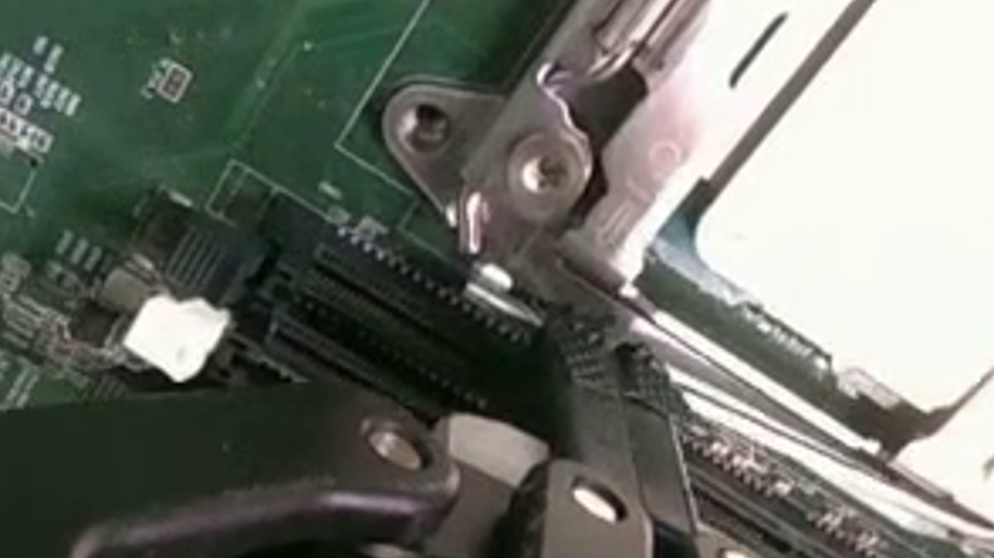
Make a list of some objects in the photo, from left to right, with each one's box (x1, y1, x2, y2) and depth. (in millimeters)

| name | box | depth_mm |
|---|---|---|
| silver screw | [365, 419, 429, 473] | 113 |
| silver screw | [507, 132, 592, 220] | 142 |

